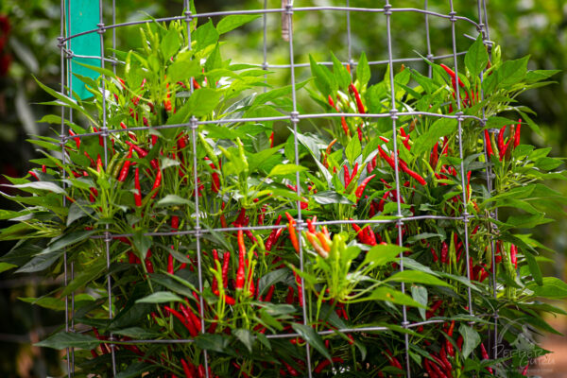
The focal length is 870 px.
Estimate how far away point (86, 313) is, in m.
0.89
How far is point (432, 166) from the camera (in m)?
0.95
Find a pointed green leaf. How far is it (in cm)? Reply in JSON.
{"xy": [69, 341], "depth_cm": 83.8}
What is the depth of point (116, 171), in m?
0.87
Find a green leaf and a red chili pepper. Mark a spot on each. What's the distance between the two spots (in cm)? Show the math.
Green leaf: pixel (53, 251), depth ≈ 88.9 cm
Red chili pepper: pixel (240, 262), depth ≈ 82.6 cm
Difference across the image ≈ 19.4 cm
Depth difference = 88.9 - 82.6 = 6.3 cm
Distance = √(difference across the image² + depth difference²) = √(19.4² + 6.3²) = 20.4 cm
